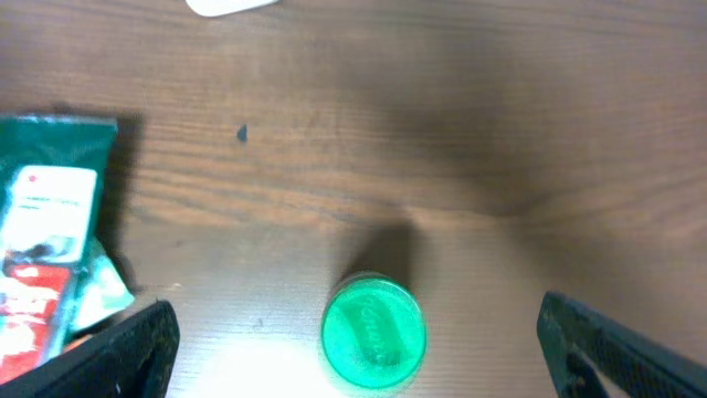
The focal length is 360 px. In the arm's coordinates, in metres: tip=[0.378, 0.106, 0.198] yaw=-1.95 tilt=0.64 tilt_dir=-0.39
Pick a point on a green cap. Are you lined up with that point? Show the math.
Green cap: pixel (373, 332)
Where the gripper would land if it went straight down: (348, 299)
Offset right in the picture ~ 0.014 m
Offset up in the picture ~ -0.017 m
Picture right, in the arm's axes = (cos(yaw), sin(yaw)) = (cos(-1.95), sin(-1.95)) = (-0.370, -0.929)
Picture up, in the arm's axes = (-sin(yaw), cos(yaw)) = (0.929, -0.370)
Move = offset right * picture right + offset up * picture up = 0.014 * (-0.370, -0.929) + (-0.017) * (0.929, -0.370) = (-0.021, -0.007) m
Goal = tip + move = (0.378, 0.106) + (-0.021, -0.007) = (0.357, 0.099) m
Distance to move = sqrt((-0.021)**2 + (-0.007)**2) = 0.022 m
Lined up (within 0.02 m)? 0.022 >= 0.02, so no
